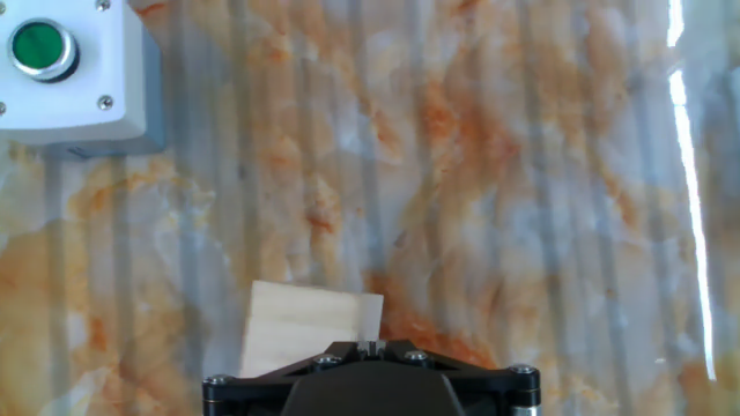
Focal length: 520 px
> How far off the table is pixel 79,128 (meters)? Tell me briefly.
Relative to the table, the height of pixel 79,128 is 0.067 m.
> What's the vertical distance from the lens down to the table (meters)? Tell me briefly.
The lens's height over the table is 0.349 m.
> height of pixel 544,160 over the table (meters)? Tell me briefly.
Pixel 544,160 is 0.000 m above the table.
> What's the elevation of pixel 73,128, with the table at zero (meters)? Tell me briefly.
Relative to the table, the height of pixel 73,128 is 0.067 m.
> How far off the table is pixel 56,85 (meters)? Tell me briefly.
Measured up from the table, pixel 56,85 is at 0.075 m.
